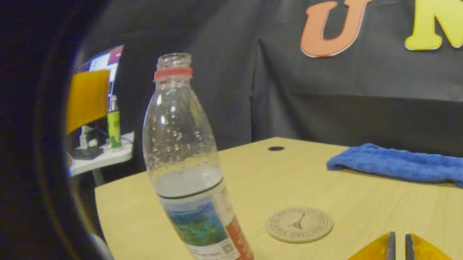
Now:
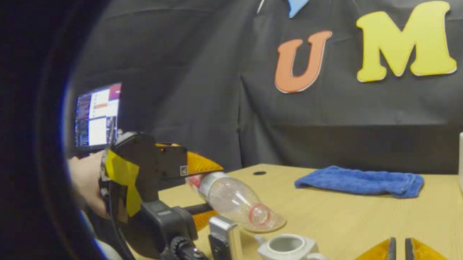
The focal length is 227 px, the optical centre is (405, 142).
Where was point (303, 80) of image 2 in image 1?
[335, 43]
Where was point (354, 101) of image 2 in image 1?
[399, 71]
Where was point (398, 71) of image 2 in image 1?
[456, 42]
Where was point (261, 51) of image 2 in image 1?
[286, 13]
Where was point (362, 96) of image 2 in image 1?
[410, 66]
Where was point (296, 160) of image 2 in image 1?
[318, 134]
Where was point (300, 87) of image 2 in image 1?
[332, 52]
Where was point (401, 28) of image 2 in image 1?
out of view
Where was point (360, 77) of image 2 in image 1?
[408, 44]
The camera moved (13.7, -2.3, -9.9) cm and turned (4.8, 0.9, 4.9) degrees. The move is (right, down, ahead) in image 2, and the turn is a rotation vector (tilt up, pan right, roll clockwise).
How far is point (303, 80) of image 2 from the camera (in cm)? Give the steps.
Match in image 1: (335, 43)
Lens distortion: too large to triangulate
Estimated depth ~ 86.5 cm
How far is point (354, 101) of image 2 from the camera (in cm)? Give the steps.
Match in image 1: (399, 71)
Lens distortion: too large to triangulate
Estimated depth ~ 77.8 cm
